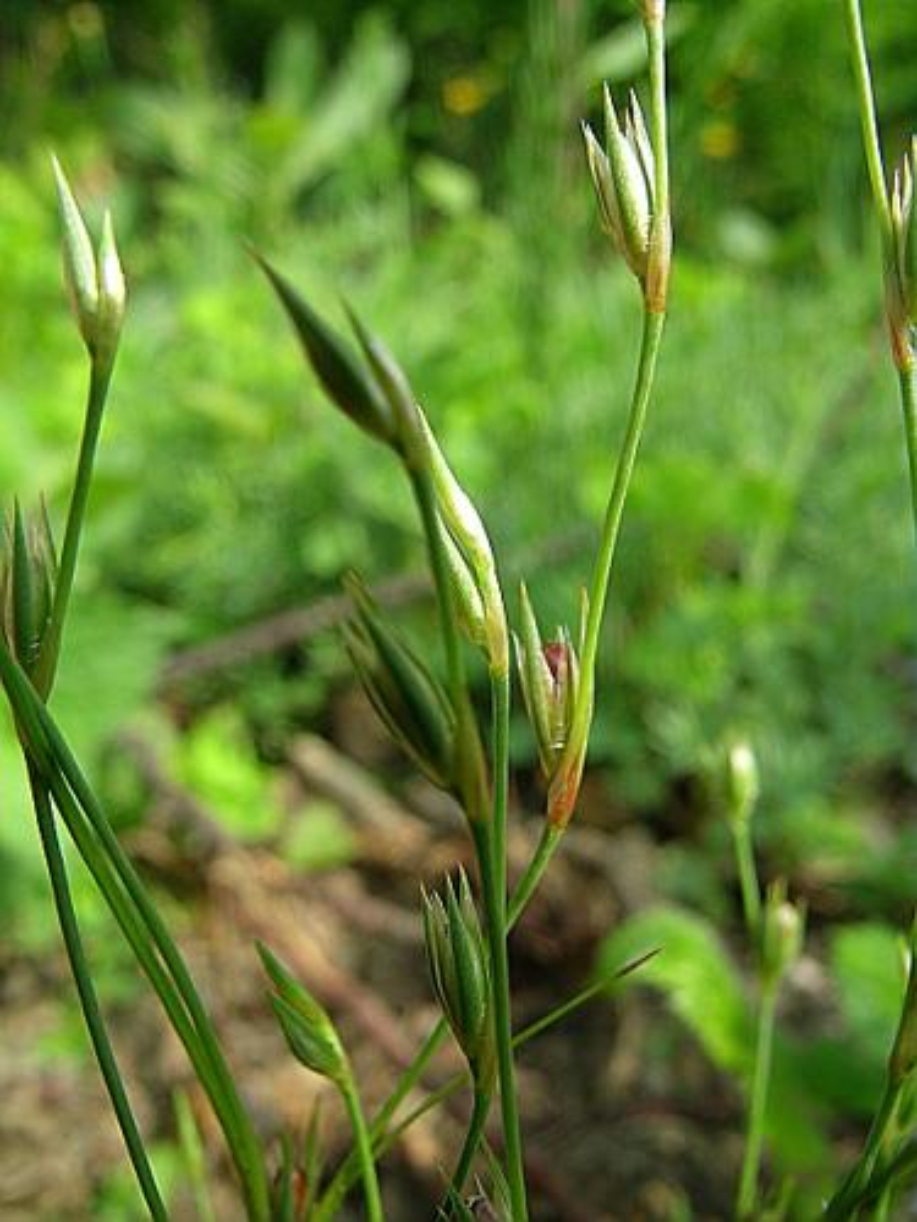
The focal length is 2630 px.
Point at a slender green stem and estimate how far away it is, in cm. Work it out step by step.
Position in the image: (615, 516)
Edge pixels: (575, 736), (654, 316)
Apparent size = sqrt((654 - 575)^2 + (736 - 316)^2) = 427 px
True size ≈ 1.2 cm
Depth = focal length * true size / apparent size = 2630 * 1.2 / 427 = 7.4 cm
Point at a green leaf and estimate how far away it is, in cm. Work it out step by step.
Position in the image: (688, 978)
Edge pixels: (634, 917), (749, 1061)
Apparent size = sqrt((749 - 634)^2 + (1061 - 917)^2) = 184 px
True size ≈ 1.1 cm
Depth = focal length * true size / apparent size = 2630 * 1.1 / 184 = 15.7 cm
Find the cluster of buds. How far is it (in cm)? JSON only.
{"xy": [553, 707], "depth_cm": 7.3}
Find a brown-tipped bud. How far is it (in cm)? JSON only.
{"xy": [460, 971], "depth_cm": 7.1}
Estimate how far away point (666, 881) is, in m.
0.203
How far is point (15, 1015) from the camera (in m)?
0.187
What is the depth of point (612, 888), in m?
0.204
